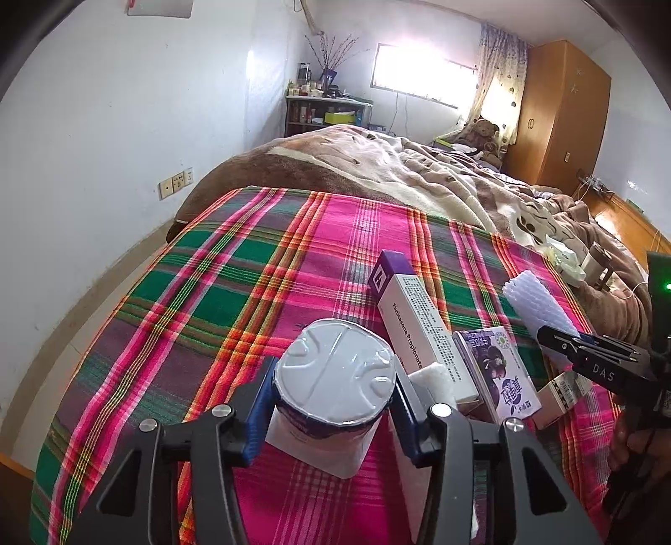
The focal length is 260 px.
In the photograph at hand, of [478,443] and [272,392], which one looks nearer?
[478,443]

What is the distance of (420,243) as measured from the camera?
0.968 ft

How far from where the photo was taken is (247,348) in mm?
165

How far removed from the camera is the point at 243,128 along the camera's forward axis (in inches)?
54.57

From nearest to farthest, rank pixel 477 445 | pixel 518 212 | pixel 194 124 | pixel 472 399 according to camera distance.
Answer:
pixel 477 445, pixel 472 399, pixel 518 212, pixel 194 124

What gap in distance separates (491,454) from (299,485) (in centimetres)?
9.5

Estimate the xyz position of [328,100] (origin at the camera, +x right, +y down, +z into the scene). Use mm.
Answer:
(-38, -1637, 1731)

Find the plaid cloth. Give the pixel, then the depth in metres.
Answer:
[252,294], 0.201 metres

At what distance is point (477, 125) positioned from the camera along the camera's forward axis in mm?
1719

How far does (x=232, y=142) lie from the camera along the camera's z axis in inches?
52.86

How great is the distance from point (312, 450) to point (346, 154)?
722mm

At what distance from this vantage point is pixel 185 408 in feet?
0.41

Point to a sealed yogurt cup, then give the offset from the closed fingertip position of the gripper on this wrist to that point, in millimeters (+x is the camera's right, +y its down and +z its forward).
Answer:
(336, 377), offset (1, -3, -34)

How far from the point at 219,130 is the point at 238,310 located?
150.2cm

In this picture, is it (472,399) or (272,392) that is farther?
(472,399)

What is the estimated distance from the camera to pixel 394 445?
12.8 centimetres

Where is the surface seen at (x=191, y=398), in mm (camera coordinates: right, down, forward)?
(-86, 63, 131)

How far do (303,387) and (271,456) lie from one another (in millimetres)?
61

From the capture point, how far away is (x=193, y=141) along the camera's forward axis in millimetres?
1021
